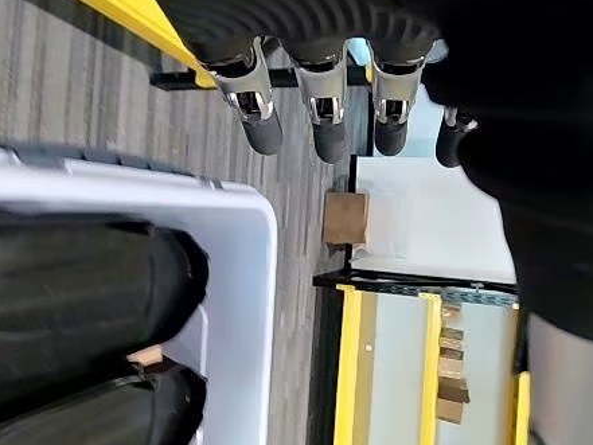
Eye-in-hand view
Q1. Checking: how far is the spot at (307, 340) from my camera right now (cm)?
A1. 142.4

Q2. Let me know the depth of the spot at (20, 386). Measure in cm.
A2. 32.5

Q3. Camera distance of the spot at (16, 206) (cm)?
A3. 25.9

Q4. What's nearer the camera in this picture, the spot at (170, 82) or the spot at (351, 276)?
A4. spot at (170, 82)

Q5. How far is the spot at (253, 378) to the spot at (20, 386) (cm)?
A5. 20.9

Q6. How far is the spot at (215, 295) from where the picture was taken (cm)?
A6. 47.2

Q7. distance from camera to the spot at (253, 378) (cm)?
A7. 46.1

